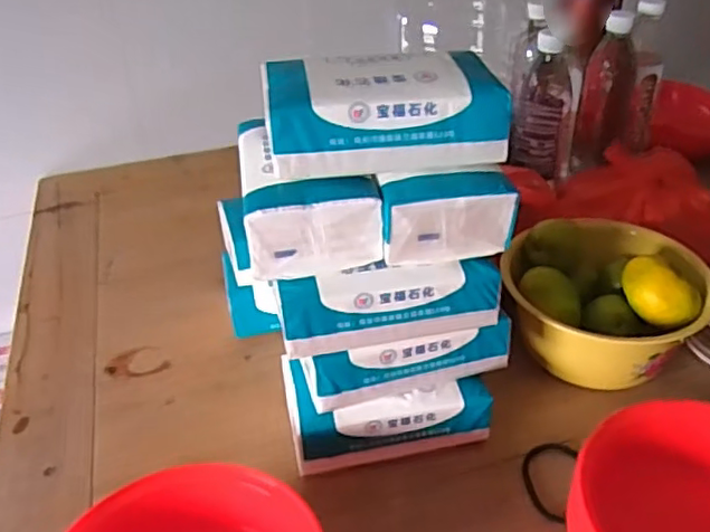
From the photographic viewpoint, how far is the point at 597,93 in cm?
82.9

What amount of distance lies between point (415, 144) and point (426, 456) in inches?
10.35

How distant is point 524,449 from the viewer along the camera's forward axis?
566 millimetres

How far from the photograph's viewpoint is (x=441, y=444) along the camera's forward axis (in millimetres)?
556

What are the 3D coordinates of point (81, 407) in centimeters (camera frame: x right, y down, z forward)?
(-24.6, 12.7, 63.1)

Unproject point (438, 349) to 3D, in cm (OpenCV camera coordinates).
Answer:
(6.4, 6.3, 52.2)

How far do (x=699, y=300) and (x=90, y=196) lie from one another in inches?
30.19

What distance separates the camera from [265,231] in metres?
0.45

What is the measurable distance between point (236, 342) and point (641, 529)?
1.306 ft

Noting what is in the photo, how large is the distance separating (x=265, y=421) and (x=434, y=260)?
227 millimetres

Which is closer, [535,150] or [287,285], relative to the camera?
[287,285]

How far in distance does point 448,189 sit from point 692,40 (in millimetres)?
1176

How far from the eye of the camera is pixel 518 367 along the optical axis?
63.9cm

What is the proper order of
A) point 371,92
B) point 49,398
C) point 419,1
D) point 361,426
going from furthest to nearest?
point 419,1 > point 49,398 > point 361,426 > point 371,92

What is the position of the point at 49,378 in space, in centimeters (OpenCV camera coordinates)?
(-29.0, 10.7, 66.9)

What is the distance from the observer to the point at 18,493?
0.56 m

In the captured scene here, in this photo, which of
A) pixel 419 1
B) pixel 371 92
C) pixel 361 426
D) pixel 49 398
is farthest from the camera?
pixel 419 1

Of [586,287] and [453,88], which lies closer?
[453,88]

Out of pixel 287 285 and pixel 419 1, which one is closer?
pixel 287 285

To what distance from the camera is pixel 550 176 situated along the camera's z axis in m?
0.83

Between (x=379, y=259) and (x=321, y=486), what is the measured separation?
19.4 cm

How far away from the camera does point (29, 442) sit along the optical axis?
23.56 inches

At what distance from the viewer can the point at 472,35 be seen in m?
0.84
